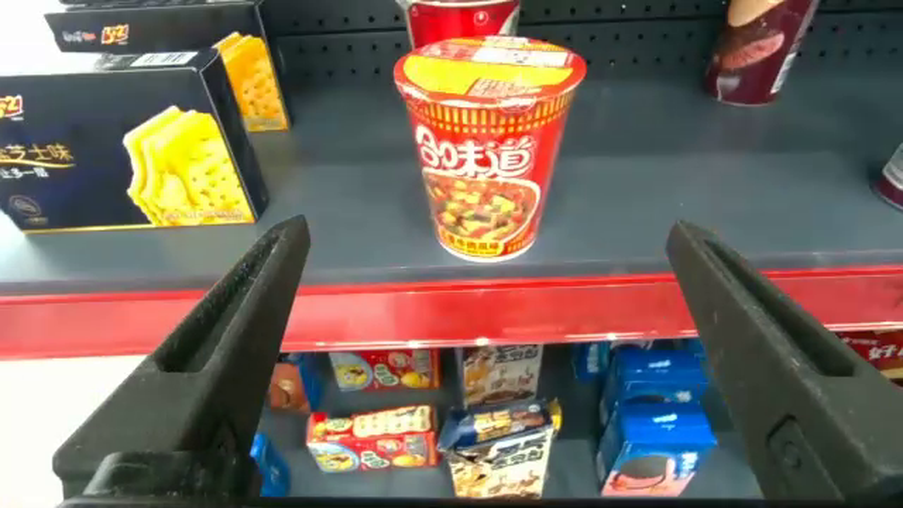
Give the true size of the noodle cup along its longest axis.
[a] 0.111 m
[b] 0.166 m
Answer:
[a] 0.111 m
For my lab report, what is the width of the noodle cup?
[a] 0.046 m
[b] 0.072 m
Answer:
[b] 0.072 m
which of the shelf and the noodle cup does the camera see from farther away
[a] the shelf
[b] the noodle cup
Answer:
[a] the shelf
